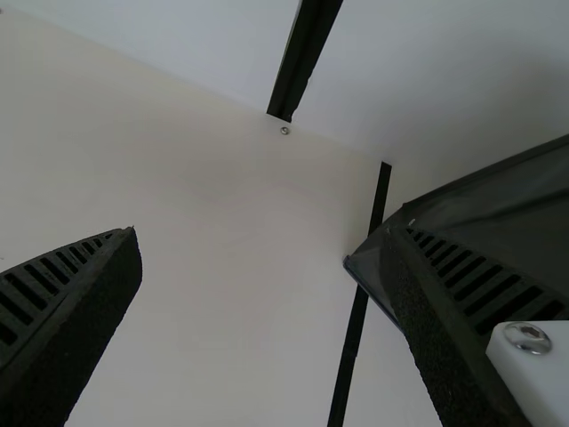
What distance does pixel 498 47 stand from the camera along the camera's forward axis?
351 millimetres

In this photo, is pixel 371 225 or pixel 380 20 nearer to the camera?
pixel 380 20

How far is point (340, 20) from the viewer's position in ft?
1.22

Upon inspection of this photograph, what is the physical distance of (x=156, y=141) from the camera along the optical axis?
18.31 inches

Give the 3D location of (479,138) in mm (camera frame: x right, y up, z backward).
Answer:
(256, 98, -456)

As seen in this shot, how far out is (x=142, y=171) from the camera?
1.456 feet

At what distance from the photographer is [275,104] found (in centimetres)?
50.9

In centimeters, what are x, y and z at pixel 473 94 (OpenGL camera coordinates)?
(22.0, 13.8, -40.5)

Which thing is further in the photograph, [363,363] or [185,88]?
[185,88]

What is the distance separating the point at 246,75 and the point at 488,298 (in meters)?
0.46

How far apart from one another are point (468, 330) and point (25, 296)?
0.09m

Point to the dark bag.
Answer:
[512,218]

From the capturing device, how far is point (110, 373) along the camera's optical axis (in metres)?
0.35

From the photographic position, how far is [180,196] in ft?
1.46

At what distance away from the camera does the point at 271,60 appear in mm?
444

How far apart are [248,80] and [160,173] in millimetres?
176

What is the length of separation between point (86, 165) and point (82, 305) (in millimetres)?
412

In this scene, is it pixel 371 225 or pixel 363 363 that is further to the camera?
pixel 371 225
